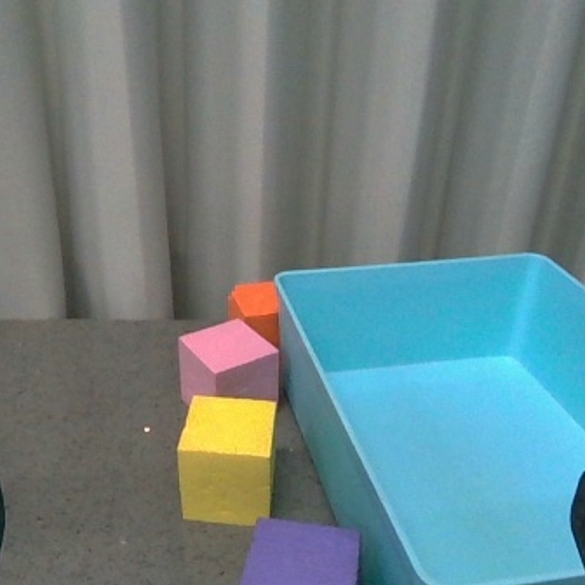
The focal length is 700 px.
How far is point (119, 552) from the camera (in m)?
0.446
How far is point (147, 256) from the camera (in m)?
0.684
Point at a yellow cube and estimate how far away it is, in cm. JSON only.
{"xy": [225, 448], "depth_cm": 43.1}
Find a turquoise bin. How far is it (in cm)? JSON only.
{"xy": [457, 387], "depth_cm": 59.9}
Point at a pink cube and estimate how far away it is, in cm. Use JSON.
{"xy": [225, 359], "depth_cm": 52.9}
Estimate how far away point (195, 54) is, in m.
0.633
